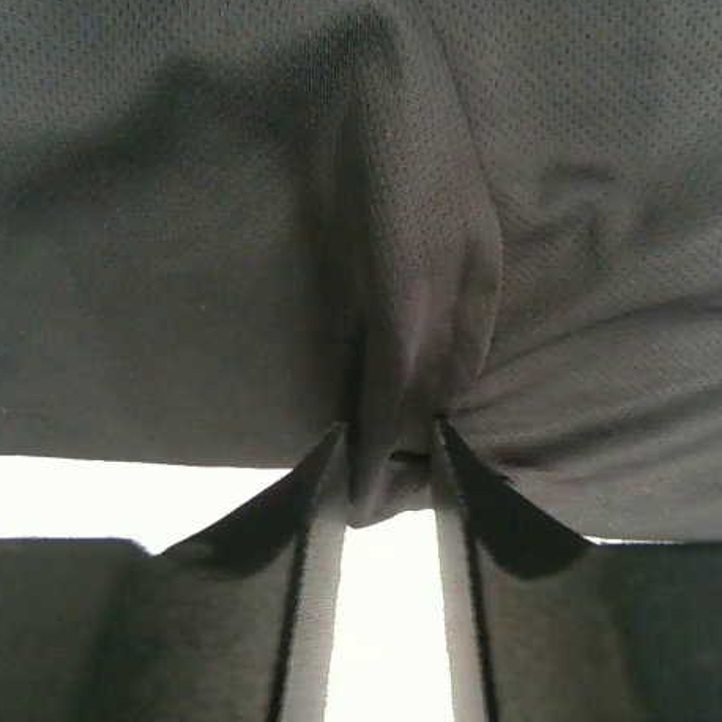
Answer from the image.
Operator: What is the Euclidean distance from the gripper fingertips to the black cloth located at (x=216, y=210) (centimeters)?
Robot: 6.6 cm.
